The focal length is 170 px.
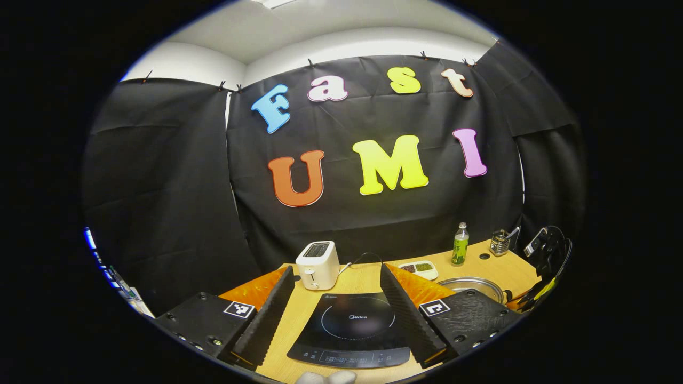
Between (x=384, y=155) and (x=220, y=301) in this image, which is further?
(x=384, y=155)

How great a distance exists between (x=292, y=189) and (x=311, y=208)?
0.481ft

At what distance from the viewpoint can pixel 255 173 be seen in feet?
2.78

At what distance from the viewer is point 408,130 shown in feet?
2.41

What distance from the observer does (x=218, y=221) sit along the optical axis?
72.8cm

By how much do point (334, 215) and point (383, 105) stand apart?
68.1 cm

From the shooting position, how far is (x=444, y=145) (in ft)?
2.35

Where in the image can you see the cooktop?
[355, 328]

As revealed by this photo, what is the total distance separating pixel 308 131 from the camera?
79.1 cm

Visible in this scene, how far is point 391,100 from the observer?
720mm

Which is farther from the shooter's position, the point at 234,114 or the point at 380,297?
the point at 234,114

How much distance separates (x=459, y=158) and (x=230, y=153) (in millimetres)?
1281

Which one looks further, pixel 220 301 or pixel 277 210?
pixel 277 210

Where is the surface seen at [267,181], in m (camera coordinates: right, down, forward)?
(-0.386, -0.086, 0.845)

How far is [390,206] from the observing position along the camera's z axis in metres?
0.79

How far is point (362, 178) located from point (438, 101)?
0.66 meters

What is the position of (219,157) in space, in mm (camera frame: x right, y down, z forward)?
(-691, -253, 779)

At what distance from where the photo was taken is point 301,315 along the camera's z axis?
1.311 feet
